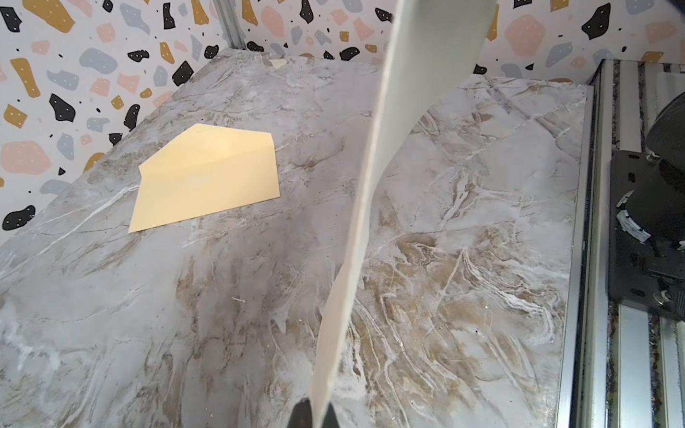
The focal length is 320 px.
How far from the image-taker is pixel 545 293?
0.330 m

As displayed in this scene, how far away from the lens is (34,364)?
0.318 metres

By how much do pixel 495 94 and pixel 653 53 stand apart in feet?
0.738

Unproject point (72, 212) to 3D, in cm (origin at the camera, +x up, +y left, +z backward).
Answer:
(0.3, 41.7, -46.4)

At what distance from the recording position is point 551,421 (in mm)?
263

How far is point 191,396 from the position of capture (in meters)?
0.288

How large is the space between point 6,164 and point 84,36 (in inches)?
8.86

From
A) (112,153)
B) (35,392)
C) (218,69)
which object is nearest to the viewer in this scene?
(35,392)

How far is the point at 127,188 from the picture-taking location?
485mm

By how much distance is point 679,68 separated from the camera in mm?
525

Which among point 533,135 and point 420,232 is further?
point 533,135

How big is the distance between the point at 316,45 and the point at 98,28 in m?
0.409

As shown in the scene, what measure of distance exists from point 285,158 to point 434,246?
252mm

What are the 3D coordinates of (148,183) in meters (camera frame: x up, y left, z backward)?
(0.044, 0.306, -0.486)

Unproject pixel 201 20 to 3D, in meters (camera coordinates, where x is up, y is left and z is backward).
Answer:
(0.389, 0.309, -0.705)

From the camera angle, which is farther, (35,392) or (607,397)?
(35,392)

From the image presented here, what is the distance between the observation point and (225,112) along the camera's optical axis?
0.586m

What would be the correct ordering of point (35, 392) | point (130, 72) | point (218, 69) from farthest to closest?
point (218, 69) → point (130, 72) → point (35, 392)

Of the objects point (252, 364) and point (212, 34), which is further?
point (212, 34)

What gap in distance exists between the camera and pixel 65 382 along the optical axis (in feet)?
0.999

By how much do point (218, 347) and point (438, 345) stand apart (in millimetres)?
219

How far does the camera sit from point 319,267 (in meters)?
0.366

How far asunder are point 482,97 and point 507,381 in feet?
1.316
